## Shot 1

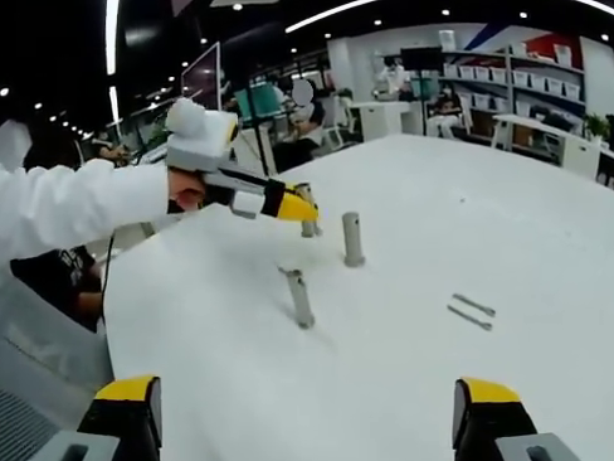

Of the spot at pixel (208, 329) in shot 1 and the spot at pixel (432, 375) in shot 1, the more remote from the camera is the spot at pixel (208, 329) in shot 1.
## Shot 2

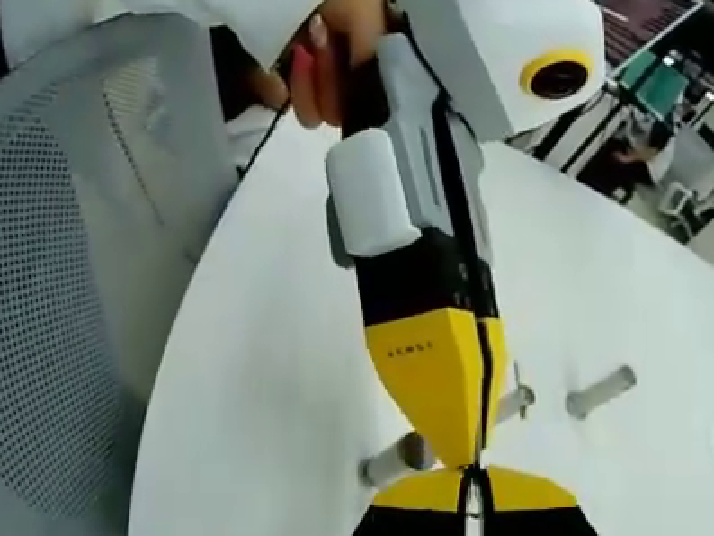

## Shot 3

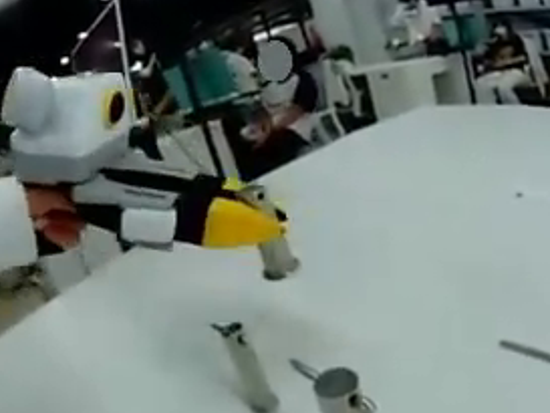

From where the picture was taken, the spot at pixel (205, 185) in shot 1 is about 10.5 inches away.
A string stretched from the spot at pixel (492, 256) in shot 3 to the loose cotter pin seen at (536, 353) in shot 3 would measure 5.0 inches.
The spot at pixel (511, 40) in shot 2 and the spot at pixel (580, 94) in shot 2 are 1.6 inches apart.
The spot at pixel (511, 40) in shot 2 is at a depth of 3.9 inches.
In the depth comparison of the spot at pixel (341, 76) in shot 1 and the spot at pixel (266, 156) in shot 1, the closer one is the spot at pixel (266, 156) in shot 1.
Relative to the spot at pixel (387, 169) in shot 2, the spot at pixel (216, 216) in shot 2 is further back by 8.6 inches.
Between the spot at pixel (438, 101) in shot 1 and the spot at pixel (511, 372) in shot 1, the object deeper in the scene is the spot at pixel (438, 101) in shot 1.
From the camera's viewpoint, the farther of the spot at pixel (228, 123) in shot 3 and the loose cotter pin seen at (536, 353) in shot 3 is the spot at pixel (228, 123) in shot 3.
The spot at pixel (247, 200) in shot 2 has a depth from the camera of 12.4 inches.
